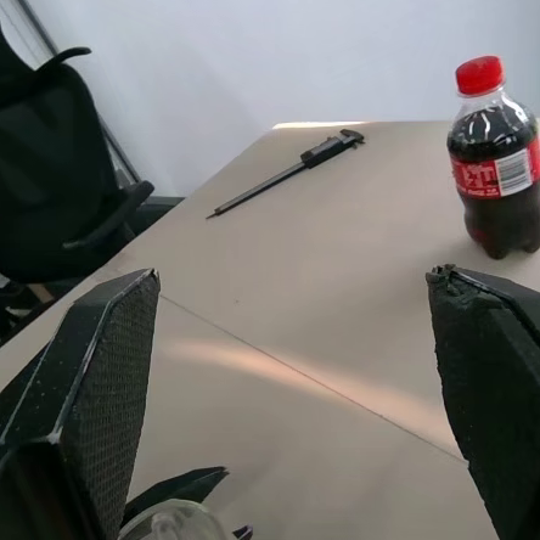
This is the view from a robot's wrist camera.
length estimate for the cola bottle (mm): 142
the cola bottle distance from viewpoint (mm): 319
